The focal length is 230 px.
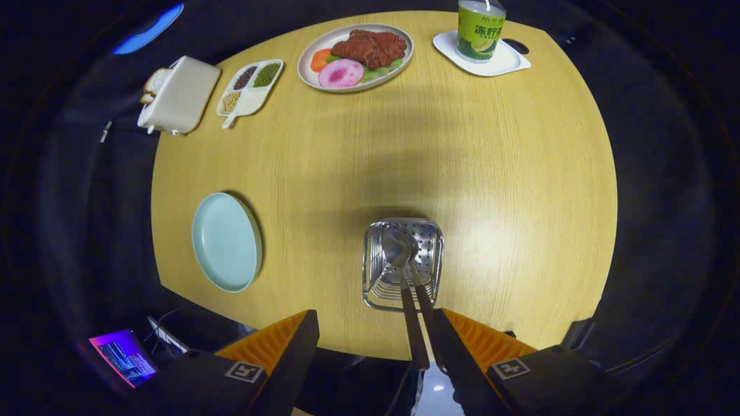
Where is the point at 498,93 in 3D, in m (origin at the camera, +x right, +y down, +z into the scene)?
(0.188, -0.203, 0.269)

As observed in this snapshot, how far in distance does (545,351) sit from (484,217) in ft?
0.783

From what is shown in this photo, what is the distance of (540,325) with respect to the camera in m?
0.245

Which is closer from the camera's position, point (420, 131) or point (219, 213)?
point (420, 131)

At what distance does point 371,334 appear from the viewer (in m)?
0.320

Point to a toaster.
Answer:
[179, 95]

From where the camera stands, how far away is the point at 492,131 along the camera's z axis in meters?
0.274

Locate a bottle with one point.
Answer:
(481, 21)

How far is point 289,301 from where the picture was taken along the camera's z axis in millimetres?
358

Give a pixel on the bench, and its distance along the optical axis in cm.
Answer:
(499, 175), 27.2 cm

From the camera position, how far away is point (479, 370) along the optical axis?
0.063 metres

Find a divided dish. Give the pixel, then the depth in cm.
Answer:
(250, 87), 37.4 cm

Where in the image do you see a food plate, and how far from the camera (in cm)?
(355, 56), 30.0 cm

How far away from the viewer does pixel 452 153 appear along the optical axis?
0.290 metres

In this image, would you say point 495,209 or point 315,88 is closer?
point 495,209

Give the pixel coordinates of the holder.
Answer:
(376, 274)

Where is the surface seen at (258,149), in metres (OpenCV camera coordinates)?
(-0.201, -0.124, 0.375)

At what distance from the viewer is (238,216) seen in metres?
0.375

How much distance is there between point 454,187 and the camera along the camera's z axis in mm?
289

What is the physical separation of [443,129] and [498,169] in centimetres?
9.7

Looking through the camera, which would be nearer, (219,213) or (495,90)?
(495,90)

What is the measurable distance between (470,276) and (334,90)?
1.230ft

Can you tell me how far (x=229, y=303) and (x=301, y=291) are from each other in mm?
216
